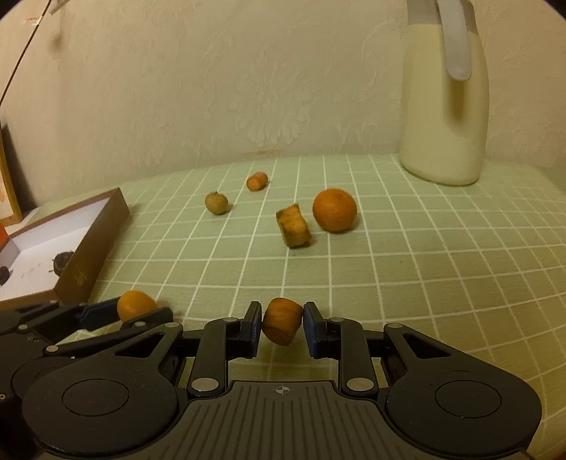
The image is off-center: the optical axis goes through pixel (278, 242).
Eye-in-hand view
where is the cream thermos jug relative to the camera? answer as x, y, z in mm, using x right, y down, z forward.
(190, -162, 238)
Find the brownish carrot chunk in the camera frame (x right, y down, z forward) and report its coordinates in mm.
(9, -15, 225)
